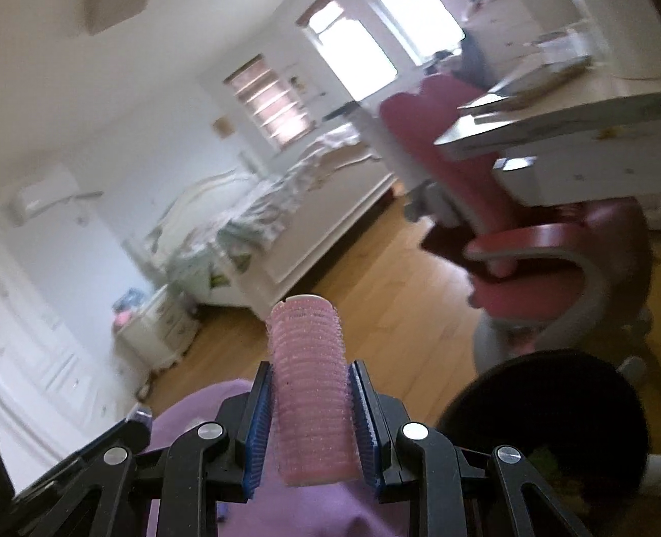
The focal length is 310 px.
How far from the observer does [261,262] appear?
6.310 ft

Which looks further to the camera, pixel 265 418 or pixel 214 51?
pixel 214 51

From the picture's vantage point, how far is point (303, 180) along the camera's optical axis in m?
2.14

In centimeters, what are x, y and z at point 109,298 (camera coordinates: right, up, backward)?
(-229.0, -26.7, -267.0)

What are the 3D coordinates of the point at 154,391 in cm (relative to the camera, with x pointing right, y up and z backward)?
(-161.0, -110.5, -239.6)

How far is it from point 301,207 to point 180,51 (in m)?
2.85

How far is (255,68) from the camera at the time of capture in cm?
389.2

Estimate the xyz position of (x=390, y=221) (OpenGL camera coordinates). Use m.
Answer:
(0.473, 0.370, -2.435)

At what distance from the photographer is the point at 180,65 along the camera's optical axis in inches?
124.15

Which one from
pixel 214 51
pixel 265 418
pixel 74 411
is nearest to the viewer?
pixel 265 418

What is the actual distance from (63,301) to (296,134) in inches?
146.15

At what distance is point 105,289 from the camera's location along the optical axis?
105.75 inches

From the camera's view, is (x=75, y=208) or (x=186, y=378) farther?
(x=75, y=208)

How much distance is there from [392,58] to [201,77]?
2.78 metres

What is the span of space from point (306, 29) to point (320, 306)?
15.112 ft

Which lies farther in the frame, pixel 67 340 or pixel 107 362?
pixel 107 362

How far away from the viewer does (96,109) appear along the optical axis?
8.366 feet

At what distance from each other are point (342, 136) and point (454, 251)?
213.1 cm

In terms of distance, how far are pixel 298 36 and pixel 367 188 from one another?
2773 mm

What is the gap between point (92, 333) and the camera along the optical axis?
7.531 ft

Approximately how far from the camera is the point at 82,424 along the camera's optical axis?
97.7cm

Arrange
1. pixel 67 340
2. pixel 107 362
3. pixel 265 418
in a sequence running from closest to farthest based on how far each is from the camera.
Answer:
pixel 265 418, pixel 67 340, pixel 107 362

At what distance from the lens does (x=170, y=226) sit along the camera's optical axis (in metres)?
3.49
